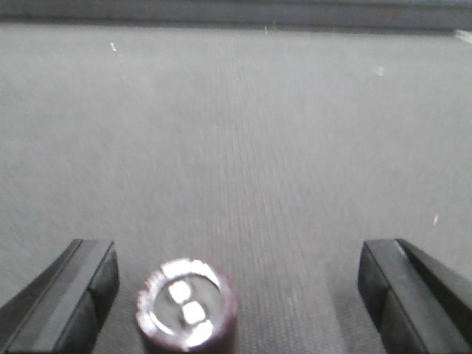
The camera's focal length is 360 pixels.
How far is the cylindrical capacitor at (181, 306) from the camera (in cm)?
10.1
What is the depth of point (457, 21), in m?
0.53
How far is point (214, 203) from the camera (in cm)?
19.6
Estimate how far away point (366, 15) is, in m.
0.52
